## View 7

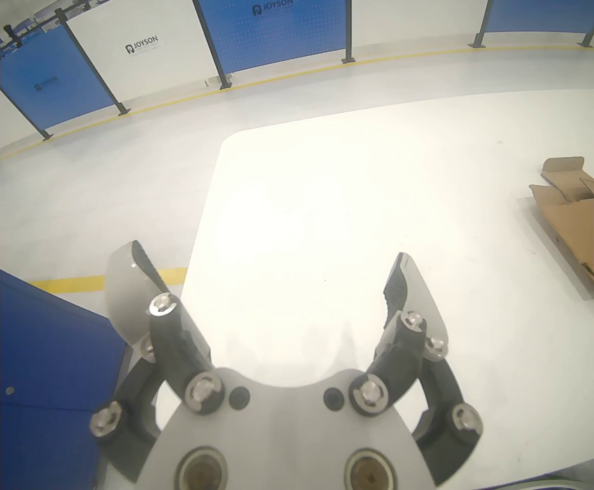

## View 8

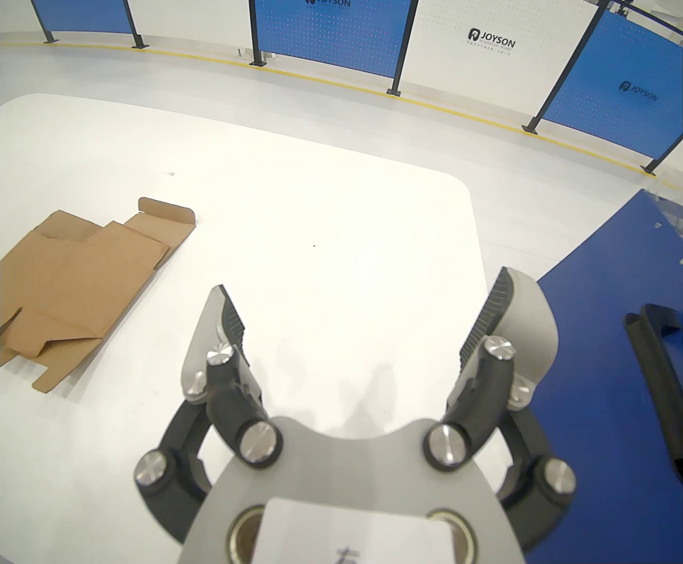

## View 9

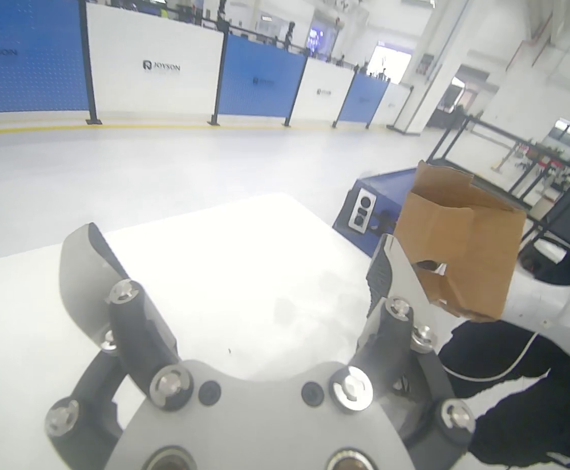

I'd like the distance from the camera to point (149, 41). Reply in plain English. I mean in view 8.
Roughly 2.75 metres.
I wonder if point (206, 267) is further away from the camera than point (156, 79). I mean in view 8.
No
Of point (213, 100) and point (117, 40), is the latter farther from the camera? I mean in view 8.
Yes
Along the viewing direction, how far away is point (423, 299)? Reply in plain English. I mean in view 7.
0.09 metres from the camera.
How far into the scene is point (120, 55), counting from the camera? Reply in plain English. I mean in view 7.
Depth: 2.35 metres.
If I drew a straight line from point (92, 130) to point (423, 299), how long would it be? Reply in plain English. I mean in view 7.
About 4.40 metres, straight-line.
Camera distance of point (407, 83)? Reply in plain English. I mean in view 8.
Roughly 2.57 metres from the viewpoint.
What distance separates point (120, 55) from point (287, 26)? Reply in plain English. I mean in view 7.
I get 1.95 metres.
